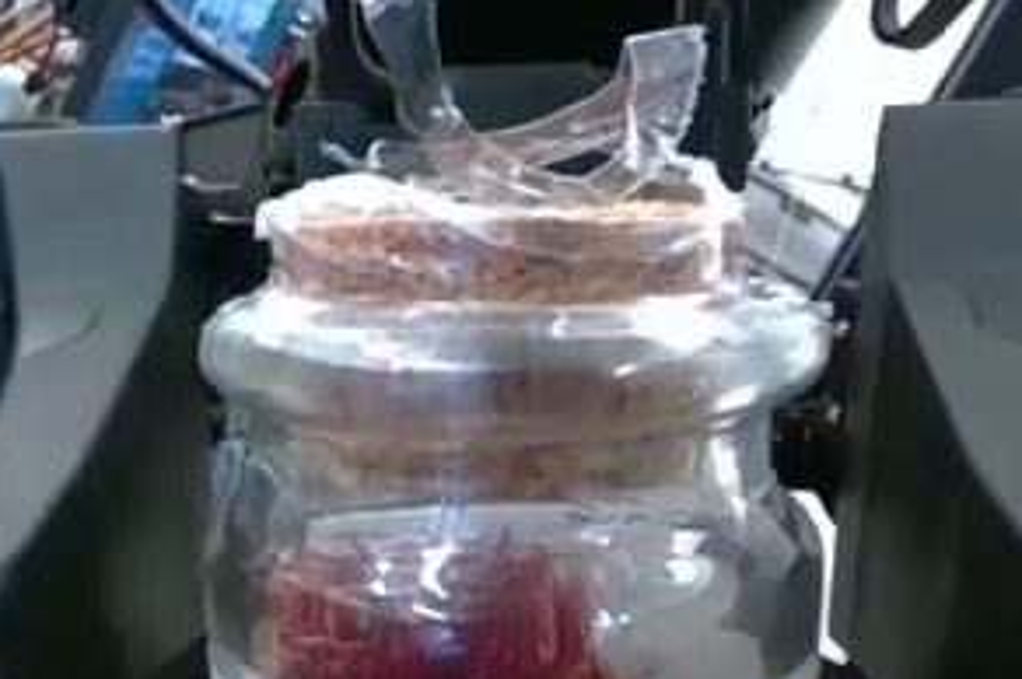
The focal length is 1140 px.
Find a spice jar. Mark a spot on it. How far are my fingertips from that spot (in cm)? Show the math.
Where the fingertips would meet: at (471, 664), depth ≈ 11.0 cm
Spice jar: at (516, 561), depth ≈ 6.0 cm
Ahead = object depth - fingertip depth = 6.0 - 11.0 = -5.0 cm
Right of the fingertips ≈ -0.2 cm
Down from the fingertips ≈ -1.4 cm
Total distance = √(ahead² + right² + down²) = √((-5.0)² + (-0.2)² + (-1.4)²) = 5.2 cm
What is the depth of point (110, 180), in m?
0.122
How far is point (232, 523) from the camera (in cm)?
6.9
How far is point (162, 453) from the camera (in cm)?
11.0
